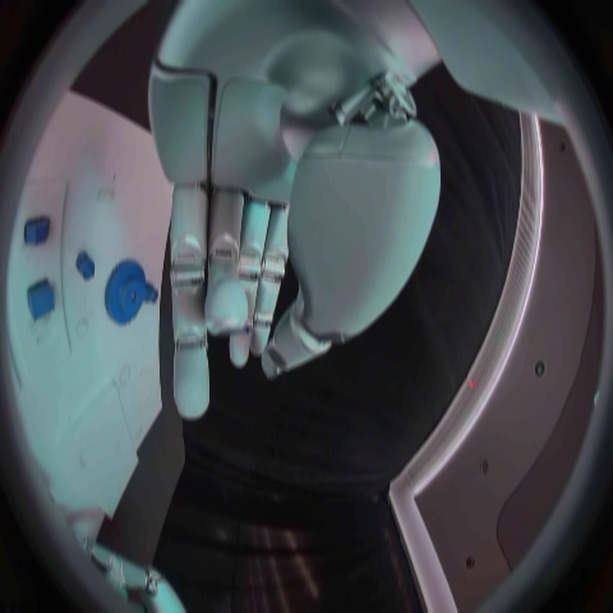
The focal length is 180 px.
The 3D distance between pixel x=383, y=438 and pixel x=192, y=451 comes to 107.5 cm.
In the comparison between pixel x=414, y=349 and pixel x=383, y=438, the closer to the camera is pixel x=414, y=349.
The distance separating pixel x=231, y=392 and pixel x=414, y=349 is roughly 81.0 cm.
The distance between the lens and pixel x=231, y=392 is 63.2 cm.
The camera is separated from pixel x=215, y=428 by 67.2 cm.
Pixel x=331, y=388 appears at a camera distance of 68.3 cm.
